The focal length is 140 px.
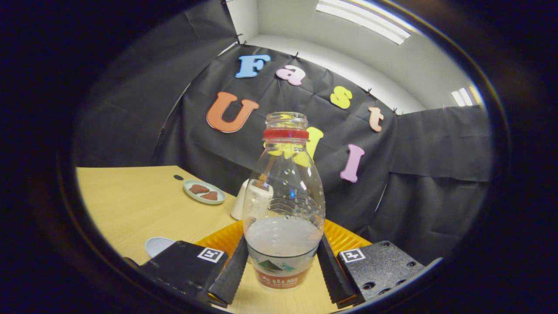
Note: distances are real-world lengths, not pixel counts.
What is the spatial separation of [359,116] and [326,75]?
50.6cm

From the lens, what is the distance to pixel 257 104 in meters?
0.883

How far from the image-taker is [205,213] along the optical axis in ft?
1.482

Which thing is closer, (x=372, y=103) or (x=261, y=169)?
(x=261, y=169)

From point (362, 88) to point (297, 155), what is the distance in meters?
1.470

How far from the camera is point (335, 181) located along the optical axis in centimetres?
91.3

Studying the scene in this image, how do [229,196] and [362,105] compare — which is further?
[362,105]

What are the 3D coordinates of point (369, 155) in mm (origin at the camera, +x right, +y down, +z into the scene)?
(673, -63, 970)

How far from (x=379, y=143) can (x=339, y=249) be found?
1217 mm

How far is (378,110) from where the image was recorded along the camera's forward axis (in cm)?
105.1

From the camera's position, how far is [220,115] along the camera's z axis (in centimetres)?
83.6

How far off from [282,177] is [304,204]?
0.024 meters

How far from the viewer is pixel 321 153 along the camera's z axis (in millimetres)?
918

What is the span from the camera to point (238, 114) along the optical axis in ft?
2.808

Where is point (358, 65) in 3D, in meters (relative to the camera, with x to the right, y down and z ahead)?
(0.919, -1.351, 1.150)

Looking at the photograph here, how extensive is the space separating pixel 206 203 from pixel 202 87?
0.927 meters

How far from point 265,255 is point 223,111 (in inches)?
38.09

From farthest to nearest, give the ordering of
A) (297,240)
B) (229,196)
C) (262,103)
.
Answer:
(262,103) > (229,196) > (297,240)

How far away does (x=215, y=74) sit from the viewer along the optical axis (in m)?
0.821

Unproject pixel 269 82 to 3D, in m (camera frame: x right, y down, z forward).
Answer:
(-0.103, -0.681, 0.913)

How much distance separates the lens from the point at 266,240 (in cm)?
8.4

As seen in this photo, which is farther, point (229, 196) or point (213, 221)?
point (229, 196)

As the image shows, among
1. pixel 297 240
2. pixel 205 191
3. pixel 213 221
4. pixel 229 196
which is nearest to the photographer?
pixel 297 240
